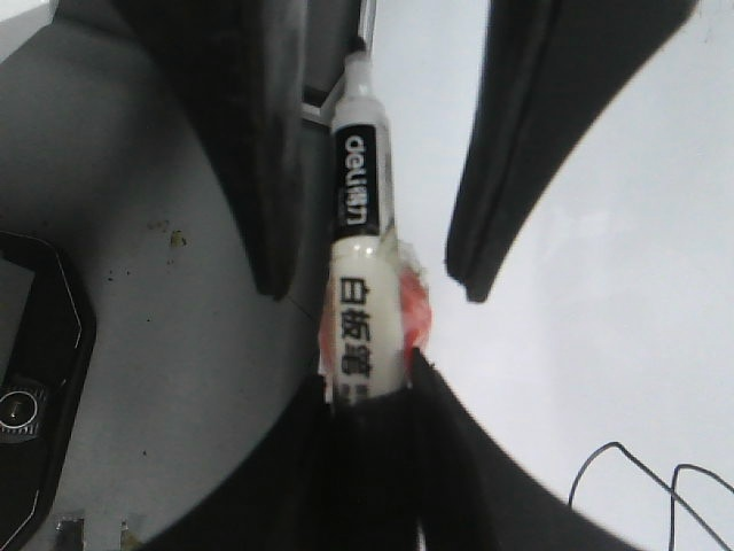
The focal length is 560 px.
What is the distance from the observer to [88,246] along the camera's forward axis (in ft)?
3.351

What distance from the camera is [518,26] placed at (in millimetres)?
85

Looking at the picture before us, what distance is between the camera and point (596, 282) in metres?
0.350

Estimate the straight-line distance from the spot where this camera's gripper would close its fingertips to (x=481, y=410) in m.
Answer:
0.269

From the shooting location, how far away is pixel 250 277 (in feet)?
3.702

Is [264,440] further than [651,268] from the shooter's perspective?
No

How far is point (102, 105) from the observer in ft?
3.584

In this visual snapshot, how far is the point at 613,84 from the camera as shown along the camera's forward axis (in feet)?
0.302

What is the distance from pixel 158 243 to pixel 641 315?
924 millimetres

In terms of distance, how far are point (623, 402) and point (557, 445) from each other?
1.77 inches

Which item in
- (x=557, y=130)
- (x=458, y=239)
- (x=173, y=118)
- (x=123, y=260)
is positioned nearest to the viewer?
(x=557, y=130)

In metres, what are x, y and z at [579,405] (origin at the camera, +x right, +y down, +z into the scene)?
(0.127, 0.084, 0.334)

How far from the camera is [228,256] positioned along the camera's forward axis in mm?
1122

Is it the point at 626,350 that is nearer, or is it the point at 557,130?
the point at 557,130

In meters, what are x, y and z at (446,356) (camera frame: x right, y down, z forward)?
(0.058, 0.066, 0.395)

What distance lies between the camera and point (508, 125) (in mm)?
97

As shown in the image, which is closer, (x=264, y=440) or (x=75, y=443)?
(x=264, y=440)

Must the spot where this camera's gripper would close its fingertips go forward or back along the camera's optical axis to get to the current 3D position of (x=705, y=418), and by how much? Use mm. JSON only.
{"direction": "forward", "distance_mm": 180}

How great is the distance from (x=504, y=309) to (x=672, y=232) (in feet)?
0.360

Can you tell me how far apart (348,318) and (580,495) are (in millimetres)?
265

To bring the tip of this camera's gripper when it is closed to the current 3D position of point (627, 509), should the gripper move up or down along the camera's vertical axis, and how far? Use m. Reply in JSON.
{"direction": "down", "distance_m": 0.099}

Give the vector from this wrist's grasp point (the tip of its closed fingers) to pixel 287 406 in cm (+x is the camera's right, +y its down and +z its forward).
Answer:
(-1.7, -0.5, -1.1)

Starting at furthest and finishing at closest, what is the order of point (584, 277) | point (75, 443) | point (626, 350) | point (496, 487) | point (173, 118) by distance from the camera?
point (173, 118)
point (75, 443)
point (584, 277)
point (626, 350)
point (496, 487)

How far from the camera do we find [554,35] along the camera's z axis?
0.085 metres

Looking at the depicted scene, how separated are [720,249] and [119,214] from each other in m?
0.988

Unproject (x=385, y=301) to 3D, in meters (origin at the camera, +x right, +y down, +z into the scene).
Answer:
(0.005, 0.008, 0.119)

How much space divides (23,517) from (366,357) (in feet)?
3.015
